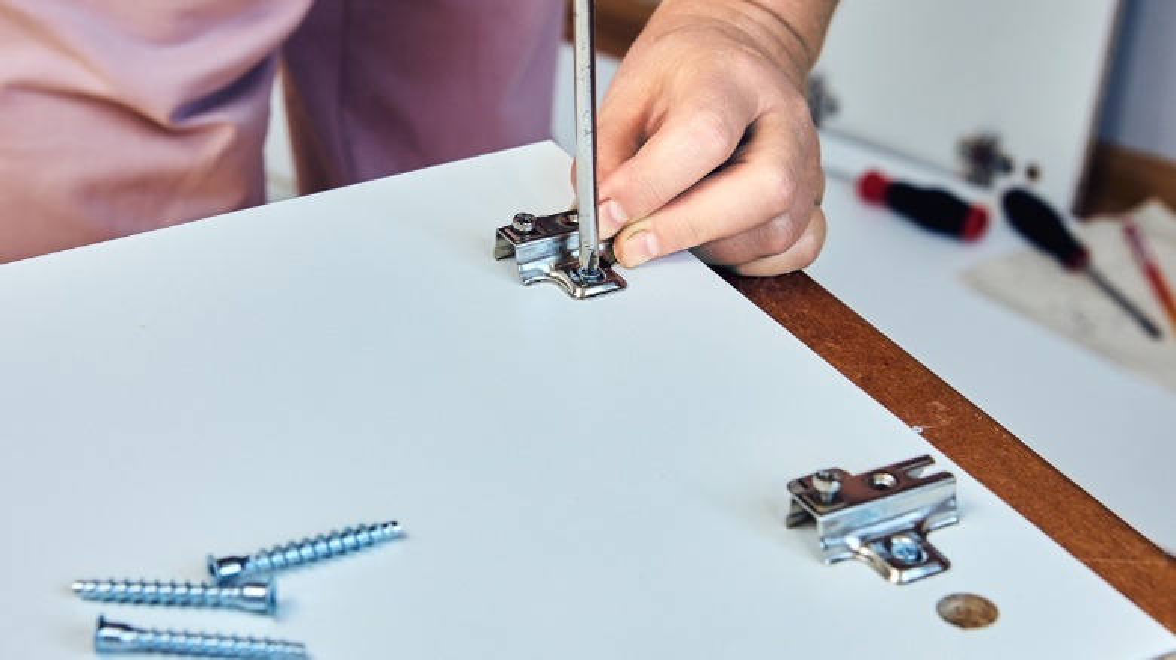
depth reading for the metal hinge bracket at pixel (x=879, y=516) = 57 cm
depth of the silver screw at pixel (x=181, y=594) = 55 cm
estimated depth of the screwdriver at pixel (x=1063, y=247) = 125 cm
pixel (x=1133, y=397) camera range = 111 cm
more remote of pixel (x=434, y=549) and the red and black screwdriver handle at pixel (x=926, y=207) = the red and black screwdriver handle at pixel (x=926, y=207)
